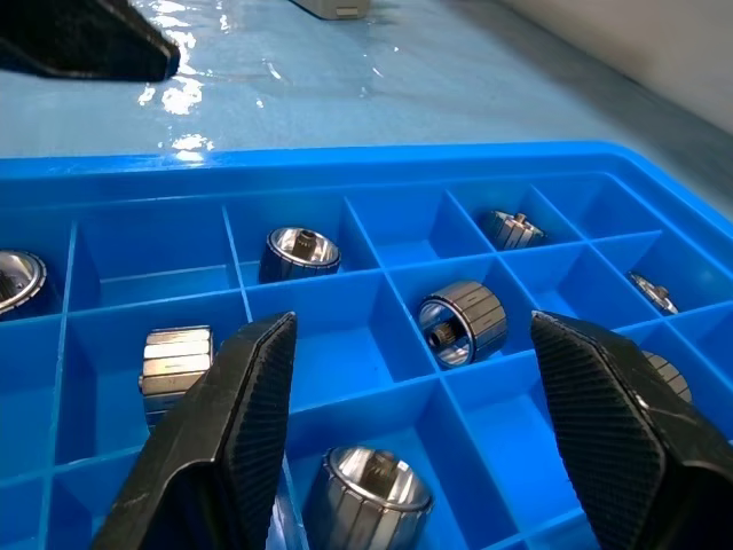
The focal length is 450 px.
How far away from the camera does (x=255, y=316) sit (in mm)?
166

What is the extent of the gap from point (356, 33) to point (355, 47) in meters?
0.050

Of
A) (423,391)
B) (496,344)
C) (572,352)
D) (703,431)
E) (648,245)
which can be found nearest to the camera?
(703,431)

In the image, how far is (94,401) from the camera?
14.9cm

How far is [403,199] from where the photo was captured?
22.1cm

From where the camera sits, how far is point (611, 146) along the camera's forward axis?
260 mm

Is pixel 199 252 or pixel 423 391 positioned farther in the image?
pixel 199 252

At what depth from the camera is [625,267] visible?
23.7cm

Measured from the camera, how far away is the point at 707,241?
0.219 metres

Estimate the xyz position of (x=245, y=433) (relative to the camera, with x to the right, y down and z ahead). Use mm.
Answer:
(-17, 23, 67)

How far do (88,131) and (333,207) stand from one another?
0.594 ft

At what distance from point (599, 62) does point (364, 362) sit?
59.9cm

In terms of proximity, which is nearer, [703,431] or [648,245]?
[703,431]

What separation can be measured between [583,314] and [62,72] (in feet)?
0.719

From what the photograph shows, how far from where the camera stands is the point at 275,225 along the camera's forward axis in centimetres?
20.1

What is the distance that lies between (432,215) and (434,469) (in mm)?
127

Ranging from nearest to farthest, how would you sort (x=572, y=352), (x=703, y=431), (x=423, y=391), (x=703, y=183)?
1. (x=703, y=431)
2. (x=572, y=352)
3. (x=423, y=391)
4. (x=703, y=183)

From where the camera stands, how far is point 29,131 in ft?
0.863

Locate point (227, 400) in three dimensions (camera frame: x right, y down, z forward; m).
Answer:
(-0.021, 0.018, 0.068)

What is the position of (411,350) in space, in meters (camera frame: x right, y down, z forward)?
(0.018, 0.026, 0.162)

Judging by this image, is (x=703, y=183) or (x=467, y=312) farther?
(x=703, y=183)

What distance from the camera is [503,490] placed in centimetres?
12.5

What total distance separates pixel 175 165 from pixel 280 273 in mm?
57
